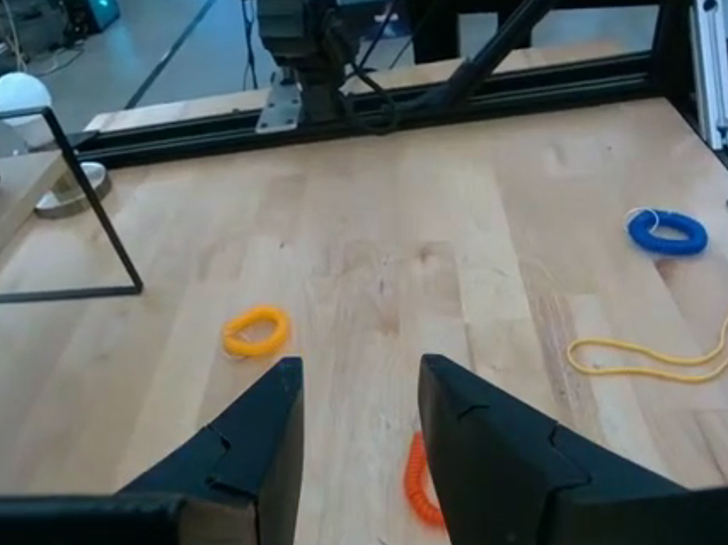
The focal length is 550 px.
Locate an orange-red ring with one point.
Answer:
(418,477)

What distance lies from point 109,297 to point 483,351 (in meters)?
0.334

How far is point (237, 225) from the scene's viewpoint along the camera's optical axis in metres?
0.547

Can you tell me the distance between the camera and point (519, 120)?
62.5cm

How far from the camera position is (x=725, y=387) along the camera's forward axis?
34.9 centimetres

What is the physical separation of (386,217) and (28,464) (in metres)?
0.355

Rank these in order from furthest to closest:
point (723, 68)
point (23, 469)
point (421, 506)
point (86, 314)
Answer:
point (723, 68) → point (86, 314) → point (23, 469) → point (421, 506)

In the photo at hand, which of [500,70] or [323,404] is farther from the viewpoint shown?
[500,70]

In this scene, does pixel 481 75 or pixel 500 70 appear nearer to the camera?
pixel 481 75

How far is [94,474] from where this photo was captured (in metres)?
0.351

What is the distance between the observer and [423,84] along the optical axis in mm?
683

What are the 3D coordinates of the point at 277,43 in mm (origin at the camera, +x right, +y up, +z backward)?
(-94, 246, -588)

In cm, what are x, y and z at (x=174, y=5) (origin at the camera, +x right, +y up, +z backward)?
(-162.1, 228.8, -458.6)

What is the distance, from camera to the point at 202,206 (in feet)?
1.909

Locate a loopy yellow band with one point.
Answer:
(686,367)

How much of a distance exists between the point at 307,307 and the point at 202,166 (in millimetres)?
299

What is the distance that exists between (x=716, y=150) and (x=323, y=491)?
465 millimetres

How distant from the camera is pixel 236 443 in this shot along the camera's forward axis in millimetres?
68

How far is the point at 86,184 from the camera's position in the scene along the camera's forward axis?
1.362 feet
